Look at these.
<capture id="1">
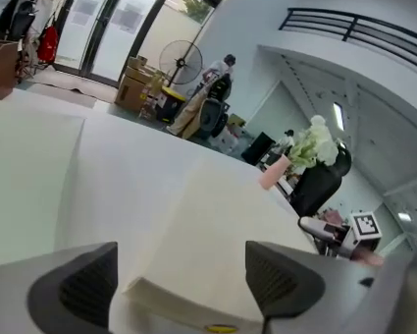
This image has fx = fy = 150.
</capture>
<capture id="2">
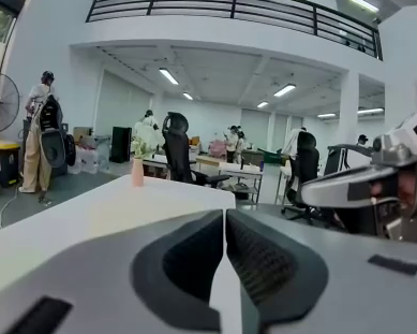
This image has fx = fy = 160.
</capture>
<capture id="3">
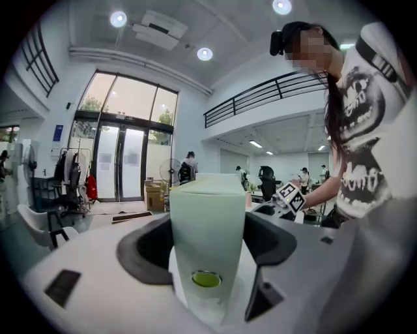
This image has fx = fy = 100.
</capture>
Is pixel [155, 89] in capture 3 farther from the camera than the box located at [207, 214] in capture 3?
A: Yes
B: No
A: Yes

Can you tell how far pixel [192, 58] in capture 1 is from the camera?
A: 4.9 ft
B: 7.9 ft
B: 7.9 ft

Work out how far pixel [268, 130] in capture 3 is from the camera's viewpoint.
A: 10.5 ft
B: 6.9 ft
A: 10.5 ft

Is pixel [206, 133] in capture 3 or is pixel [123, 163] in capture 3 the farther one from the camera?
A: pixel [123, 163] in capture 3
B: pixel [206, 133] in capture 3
B: pixel [206, 133] in capture 3

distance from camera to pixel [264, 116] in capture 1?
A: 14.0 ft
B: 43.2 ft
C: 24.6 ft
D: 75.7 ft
A: 14.0 ft

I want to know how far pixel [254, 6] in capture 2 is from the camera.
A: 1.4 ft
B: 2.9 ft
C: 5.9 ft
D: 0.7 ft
C: 5.9 ft

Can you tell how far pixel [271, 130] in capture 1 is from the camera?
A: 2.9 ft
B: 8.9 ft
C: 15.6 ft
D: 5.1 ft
C: 15.6 ft

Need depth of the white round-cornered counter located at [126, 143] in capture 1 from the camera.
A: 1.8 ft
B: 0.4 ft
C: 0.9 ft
C: 0.9 ft

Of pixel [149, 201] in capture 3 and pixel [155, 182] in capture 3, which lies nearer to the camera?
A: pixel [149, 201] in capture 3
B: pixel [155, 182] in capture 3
A: pixel [149, 201] in capture 3

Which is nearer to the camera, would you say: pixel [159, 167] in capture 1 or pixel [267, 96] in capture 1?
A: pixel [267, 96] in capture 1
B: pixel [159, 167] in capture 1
B: pixel [159, 167] in capture 1

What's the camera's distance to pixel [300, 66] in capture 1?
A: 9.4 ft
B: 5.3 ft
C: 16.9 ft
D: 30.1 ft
A: 9.4 ft

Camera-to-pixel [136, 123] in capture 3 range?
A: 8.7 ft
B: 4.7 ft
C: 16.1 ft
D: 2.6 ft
A: 8.7 ft

